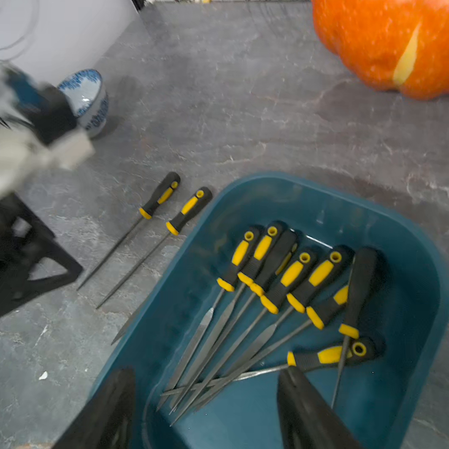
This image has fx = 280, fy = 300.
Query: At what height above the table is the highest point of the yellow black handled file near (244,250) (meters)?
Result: 0.019
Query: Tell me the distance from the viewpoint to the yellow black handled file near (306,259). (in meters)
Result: 0.242
